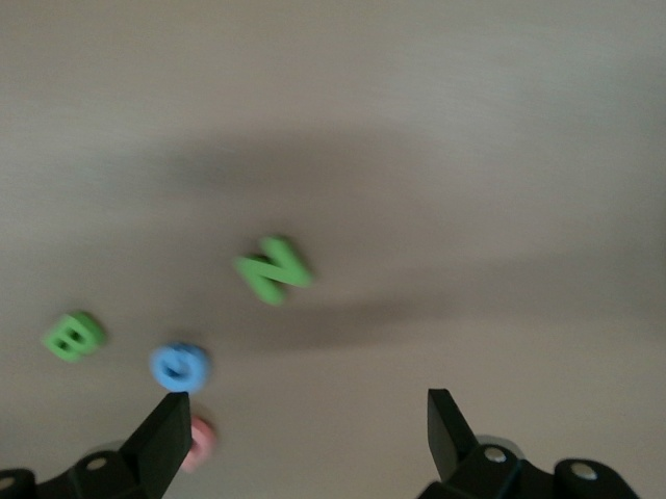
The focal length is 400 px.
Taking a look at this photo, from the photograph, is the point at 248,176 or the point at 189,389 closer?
the point at 248,176

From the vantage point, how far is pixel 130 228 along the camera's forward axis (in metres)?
0.233

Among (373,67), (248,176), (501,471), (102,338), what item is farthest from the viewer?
(102,338)

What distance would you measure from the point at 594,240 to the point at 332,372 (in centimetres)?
16.5

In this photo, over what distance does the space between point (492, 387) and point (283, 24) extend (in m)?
0.232

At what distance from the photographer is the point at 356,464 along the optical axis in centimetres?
26.6

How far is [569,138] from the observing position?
0.655 feet

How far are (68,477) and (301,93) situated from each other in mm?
180

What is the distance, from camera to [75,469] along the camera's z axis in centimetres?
10.2

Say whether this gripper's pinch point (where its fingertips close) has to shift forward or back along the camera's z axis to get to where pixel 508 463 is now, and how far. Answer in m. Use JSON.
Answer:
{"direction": "back", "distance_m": 0.064}

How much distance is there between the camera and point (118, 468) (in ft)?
0.334

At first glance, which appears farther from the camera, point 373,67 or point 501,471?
point 373,67

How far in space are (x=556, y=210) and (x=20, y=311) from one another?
0.327 meters

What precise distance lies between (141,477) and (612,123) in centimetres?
24.4

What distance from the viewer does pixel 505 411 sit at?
0.245 m

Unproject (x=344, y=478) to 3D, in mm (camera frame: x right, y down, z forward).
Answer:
(6, 154, 270)

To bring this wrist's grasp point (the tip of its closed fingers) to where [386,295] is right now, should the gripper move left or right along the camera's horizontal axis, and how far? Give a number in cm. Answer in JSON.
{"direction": "right", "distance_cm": 4.0}

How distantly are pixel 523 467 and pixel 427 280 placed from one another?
0.128 metres

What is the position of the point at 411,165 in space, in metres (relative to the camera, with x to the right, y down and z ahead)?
(0.040, -0.045, 0.210)

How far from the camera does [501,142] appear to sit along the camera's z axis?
20.3 centimetres

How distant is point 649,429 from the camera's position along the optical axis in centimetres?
24.0

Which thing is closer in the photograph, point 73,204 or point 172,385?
point 73,204

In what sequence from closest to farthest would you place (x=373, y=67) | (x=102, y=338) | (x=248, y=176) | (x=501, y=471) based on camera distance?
1. (x=501, y=471)
2. (x=373, y=67)
3. (x=248, y=176)
4. (x=102, y=338)

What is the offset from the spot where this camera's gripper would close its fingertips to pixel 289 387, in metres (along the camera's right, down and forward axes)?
(-0.018, 0.026, 0.090)

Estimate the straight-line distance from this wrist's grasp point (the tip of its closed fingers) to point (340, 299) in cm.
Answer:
7.8

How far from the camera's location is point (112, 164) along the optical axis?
0.224 metres

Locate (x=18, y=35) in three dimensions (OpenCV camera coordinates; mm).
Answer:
(-166, -113, 209)
